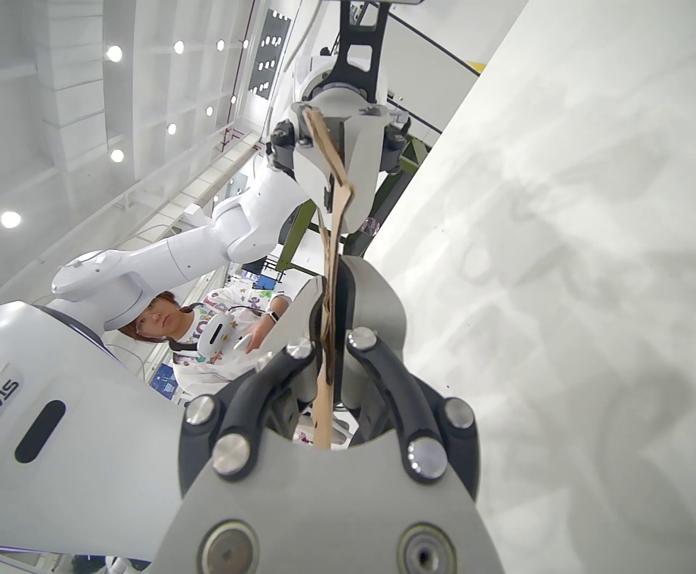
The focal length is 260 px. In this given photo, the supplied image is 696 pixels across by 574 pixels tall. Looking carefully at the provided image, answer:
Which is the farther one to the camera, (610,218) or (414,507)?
(610,218)

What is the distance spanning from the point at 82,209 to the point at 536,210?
5.620 meters

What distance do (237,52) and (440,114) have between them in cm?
613.7

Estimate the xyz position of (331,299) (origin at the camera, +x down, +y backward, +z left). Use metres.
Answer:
(0.012, -0.111, 0.005)

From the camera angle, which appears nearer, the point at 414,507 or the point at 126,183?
the point at 414,507

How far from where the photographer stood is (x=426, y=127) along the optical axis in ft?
4.363

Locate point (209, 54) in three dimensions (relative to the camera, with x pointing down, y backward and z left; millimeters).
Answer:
(-4059, -4583, 2500)

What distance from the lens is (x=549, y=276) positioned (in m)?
0.207

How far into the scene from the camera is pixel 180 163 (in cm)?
520.6

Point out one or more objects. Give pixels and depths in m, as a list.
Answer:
- carton (334, 218): 0.116 m

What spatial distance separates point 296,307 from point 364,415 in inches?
1.87

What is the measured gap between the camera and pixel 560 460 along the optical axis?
15.3 cm

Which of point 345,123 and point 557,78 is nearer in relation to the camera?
point 345,123

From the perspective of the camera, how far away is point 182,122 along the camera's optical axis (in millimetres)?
4851

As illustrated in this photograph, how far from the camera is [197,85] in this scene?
15.395 feet

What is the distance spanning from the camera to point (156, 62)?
3744mm

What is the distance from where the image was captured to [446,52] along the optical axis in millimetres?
1123

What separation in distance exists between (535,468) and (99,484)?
0.451m
